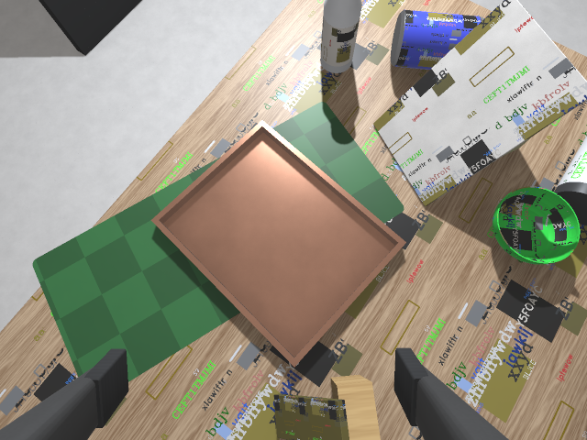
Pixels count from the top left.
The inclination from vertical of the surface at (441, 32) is 66°.
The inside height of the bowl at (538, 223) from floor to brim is 3.4 cm.
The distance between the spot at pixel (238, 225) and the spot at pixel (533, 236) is 38.0 cm.
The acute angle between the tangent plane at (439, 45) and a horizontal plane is 49°.
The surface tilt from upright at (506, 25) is 41°.
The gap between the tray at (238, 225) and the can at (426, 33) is 19.3 cm.
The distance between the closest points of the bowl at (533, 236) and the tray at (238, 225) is 10.7 cm.
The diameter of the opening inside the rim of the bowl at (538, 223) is 9.4 cm.
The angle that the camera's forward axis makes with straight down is 17°.
